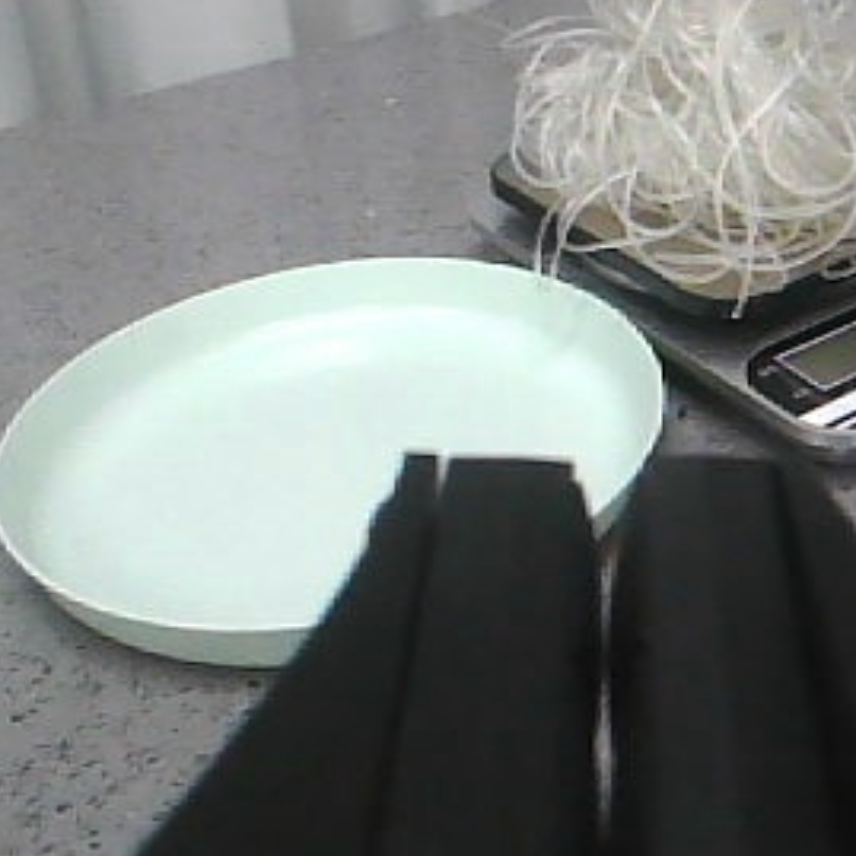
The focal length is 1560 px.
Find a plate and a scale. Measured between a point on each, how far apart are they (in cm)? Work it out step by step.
Plate: pixel (189, 478), depth ~ 44.1 cm
Scale: pixel (854, 364), depth ~ 44.0 cm
Gap across the image ~ 19.0 cm
Depth gap = 44.1 - 44.0 = 0.1 cm
Straight-line distance = sqrt(gap across the image**2 + depth gap**2) = sqrt(19.0**2 + 0.1**2) = 19.0 cm
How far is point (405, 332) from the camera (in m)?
0.506
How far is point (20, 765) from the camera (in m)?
0.350
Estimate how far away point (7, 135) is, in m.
0.721
